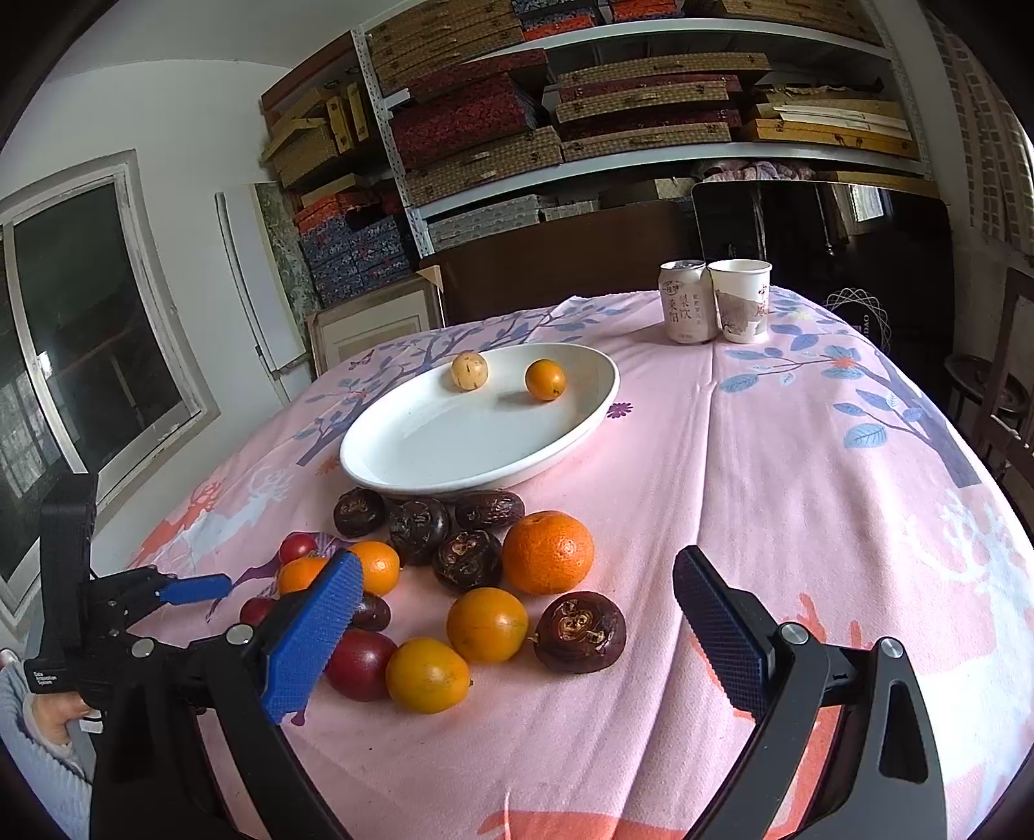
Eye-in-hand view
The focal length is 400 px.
Considering only the small orange near (547, 552) and the paper cup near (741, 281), is the small orange near (547, 552) in the background or the foreground?
=> The foreground
On a centred gripper, which side is a bumper pad against the paper cup least needed, left or right?
=> Left
Tapping the yellow fruit near (486, 625) on its left side as the camera sees it: will that move the yellow fruit near (486, 625) away from the paper cup?
=> No
Were the photo printed and hung upside down on a wall, which of the paper cup or the small orange near (547, 552) would be seen nearer the floor?
=> The paper cup
Would it be correct to say the yellow fruit near (486, 625) sits farther from the lens than the paper cup?
=> No
If a level laser beam moves downward across the image from its top, which of the small orange near (547, 552) or the paper cup does it cross first?
=> The paper cup
